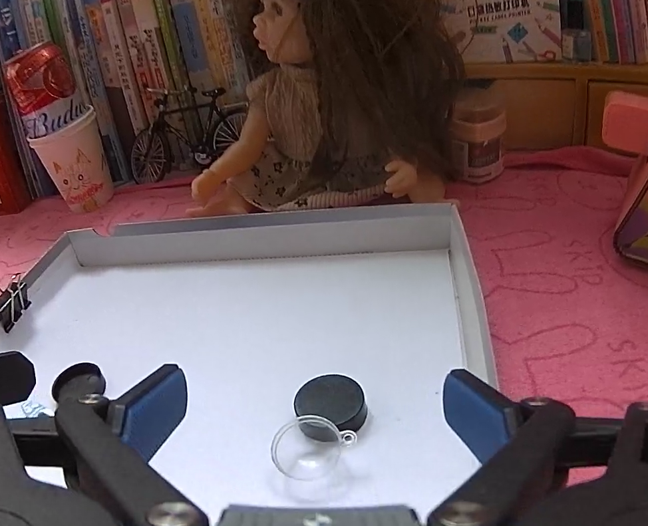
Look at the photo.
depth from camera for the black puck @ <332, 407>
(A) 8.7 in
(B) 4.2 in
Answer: A
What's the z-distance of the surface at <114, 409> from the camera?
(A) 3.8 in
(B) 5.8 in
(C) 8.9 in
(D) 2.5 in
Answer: A
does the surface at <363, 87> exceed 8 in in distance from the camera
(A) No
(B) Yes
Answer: B
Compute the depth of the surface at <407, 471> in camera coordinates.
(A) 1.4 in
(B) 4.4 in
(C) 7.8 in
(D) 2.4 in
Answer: C
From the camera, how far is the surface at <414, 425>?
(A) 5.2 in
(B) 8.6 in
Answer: B
